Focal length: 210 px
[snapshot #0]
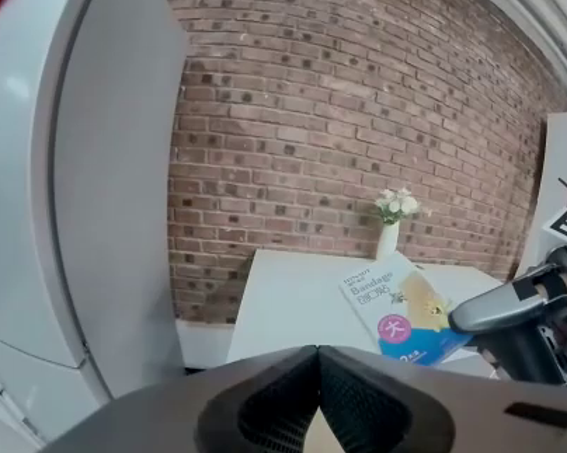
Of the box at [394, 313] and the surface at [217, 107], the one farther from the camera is the surface at [217, 107].
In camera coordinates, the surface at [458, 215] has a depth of 0.914 metres.
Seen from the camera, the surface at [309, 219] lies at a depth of 0.876 metres.
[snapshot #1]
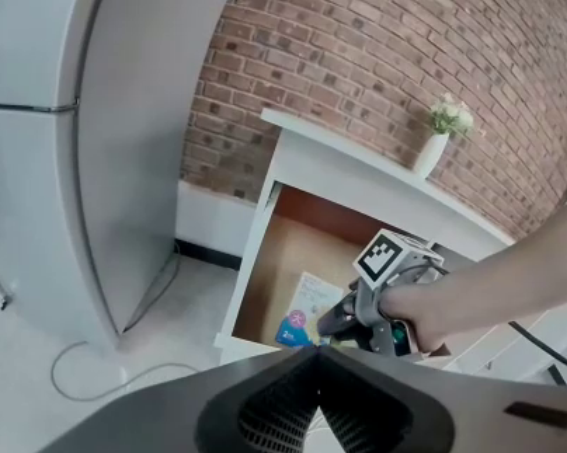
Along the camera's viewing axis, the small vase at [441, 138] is 0.651 metres out.
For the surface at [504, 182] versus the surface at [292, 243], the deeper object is the surface at [504, 182].
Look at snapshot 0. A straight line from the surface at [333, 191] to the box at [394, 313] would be 0.730 metres long.
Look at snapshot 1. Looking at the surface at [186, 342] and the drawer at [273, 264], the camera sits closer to the drawer at [273, 264].
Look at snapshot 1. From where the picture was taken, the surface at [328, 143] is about 0.232 metres away.
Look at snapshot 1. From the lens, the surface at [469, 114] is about 0.568 metres away.
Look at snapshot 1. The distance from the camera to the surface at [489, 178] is 0.781 metres.
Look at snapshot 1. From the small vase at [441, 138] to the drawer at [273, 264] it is 0.786 metres.
